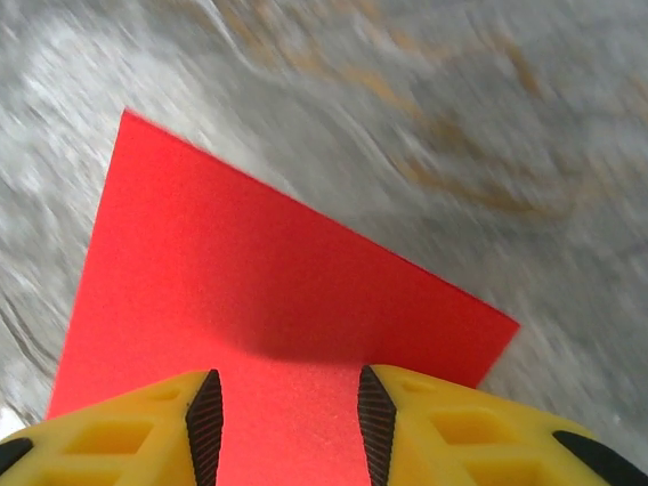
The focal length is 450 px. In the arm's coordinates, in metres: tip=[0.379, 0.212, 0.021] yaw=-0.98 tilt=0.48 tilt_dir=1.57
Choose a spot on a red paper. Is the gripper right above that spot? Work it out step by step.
Red paper: pixel (211, 270)
Where the gripper would land: (303, 371)
Gap right in the image: about -0.022 m
Gap up in the image: about 0.022 m
Image right, in the arm's axes = (cos(yaw), sin(yaw)) = (cos(-0.98), sin(-0.98)) = (0.557, -0.830)
Image up, in the arm's axes = (-sin(yaw), cos(yaw)) = (0.830, 0.557)
Move = gap right * image right + gap up * image up = -0.022 * (0.557, -0.830) + 0.022 * (0.830, 0.557) = (0.006, 0.031) m
Target = tip + move = (0.379, 0.212) + (0.006, 0.031) = (0.385, 0.243) m
Distance to move = sqrt(0.006^2 + 0.031^2) = 0.032 m
Lined up (within 0.02 m)? 0.032 >= 0.02, so no
